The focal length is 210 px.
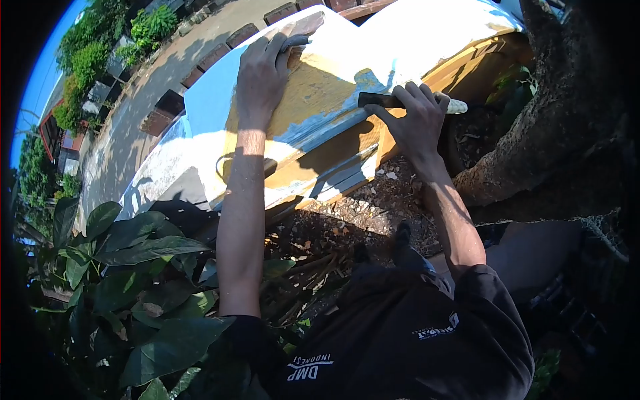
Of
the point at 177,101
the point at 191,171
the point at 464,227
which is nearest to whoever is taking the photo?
the point at 464,227

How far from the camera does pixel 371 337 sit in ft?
0.765

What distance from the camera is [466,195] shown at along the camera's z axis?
38.2 centimetres

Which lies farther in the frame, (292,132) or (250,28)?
(250,28)

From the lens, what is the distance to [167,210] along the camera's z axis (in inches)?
20.50

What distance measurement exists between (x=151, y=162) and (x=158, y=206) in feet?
0.434

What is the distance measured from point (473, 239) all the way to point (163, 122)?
102.3cm

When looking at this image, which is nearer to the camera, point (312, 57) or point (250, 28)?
point (312, 57)

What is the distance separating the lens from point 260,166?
0.293 meters

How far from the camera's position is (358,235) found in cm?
142.1

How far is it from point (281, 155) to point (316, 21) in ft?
0.772

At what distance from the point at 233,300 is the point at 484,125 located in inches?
57.41

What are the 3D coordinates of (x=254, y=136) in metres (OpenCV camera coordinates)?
(-0.101, -0.083, 0.279)

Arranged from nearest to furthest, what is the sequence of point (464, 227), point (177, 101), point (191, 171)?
point (464, 227) → point (191, 171) → point (177, 101)

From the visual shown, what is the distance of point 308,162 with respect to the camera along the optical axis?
57.5cm

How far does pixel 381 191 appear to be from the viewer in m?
1.417

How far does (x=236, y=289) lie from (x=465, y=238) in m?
0.366

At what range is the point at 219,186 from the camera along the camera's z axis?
0.360 metres

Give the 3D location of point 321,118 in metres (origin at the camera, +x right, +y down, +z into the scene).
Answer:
(-0.004, -0.126, 0.331)

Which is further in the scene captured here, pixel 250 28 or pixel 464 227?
pixel 250 28

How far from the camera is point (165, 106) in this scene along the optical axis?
53.5cm

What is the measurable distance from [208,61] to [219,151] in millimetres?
415

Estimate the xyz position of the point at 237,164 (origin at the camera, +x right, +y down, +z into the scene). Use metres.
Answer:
(-0.125, -0.042, 0.278)
